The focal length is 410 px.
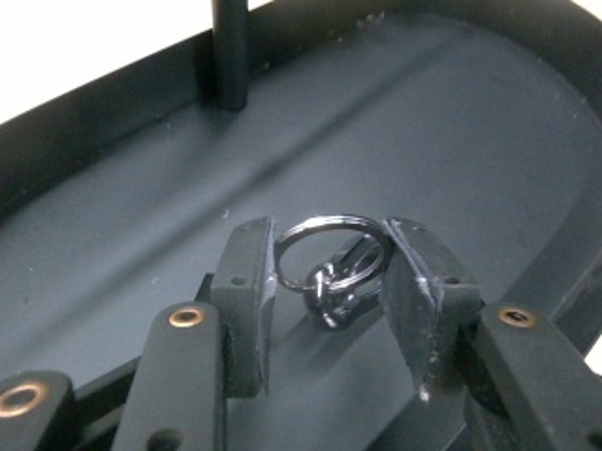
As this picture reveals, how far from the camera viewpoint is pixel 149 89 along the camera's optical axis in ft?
0.473

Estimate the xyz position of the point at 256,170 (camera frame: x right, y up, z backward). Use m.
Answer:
(-0.017, 0.021, -0.153)

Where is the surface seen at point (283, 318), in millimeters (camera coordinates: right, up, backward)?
(-5, -28, -121)

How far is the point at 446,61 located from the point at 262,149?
0.106m

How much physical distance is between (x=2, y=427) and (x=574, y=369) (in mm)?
74

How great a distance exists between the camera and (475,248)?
0.500 feet

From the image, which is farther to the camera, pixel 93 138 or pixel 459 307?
pixel 93 138

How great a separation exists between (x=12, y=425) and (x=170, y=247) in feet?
0.296

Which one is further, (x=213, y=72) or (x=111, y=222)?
(x=213, y=72)

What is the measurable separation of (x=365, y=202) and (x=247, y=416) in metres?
0.084

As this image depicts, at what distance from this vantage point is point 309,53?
185 mm

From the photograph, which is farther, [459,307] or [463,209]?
[463,209]

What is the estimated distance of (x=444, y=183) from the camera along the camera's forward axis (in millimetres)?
164

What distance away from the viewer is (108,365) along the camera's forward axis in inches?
4.57

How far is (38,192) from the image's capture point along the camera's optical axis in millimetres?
136

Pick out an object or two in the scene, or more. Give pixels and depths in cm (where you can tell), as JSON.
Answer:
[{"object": "small metal key ring", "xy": [333, 252]}, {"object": "tray", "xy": [503, 123], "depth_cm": 18.4}]

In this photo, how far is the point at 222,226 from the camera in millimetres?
141

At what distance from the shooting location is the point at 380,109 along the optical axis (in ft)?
0.580
